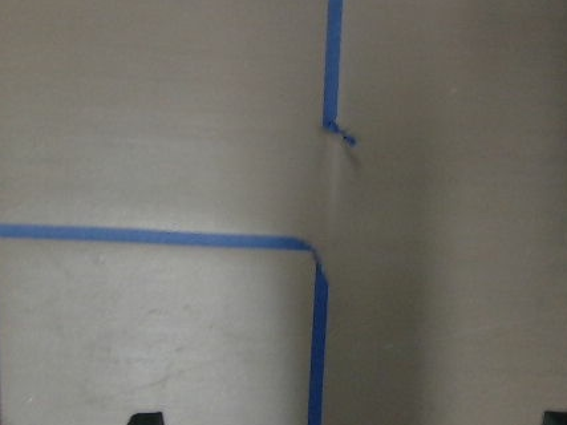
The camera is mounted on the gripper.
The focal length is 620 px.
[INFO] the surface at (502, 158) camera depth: 43cm
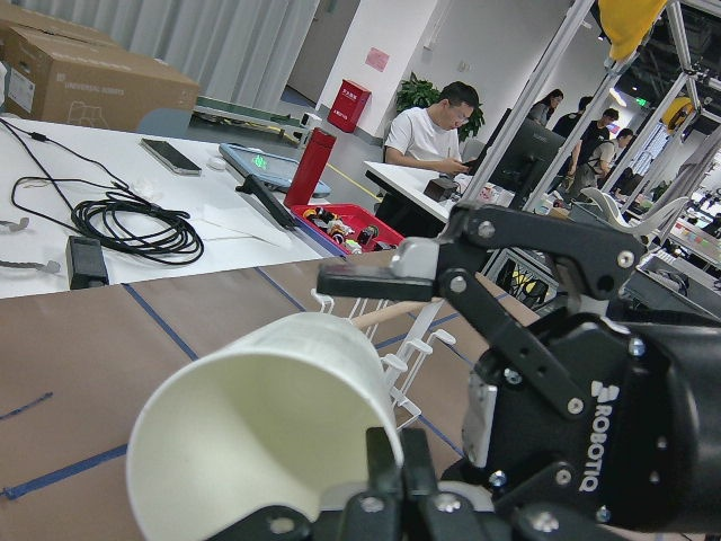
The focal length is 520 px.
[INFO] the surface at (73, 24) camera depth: 307cm
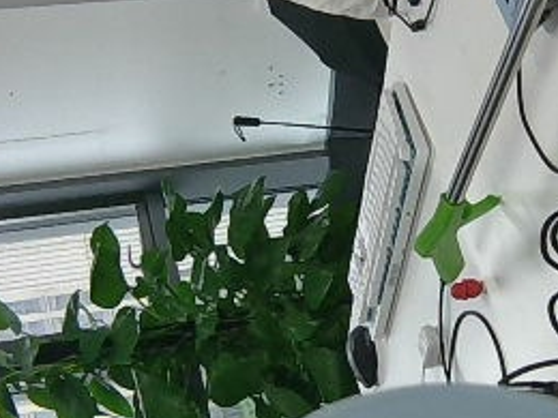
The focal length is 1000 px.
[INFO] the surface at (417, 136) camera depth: 124cm
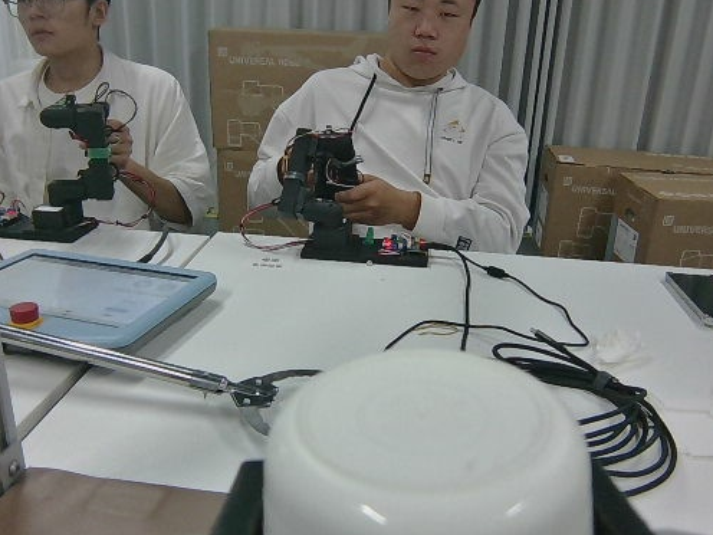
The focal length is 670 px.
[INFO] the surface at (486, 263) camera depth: 103cm
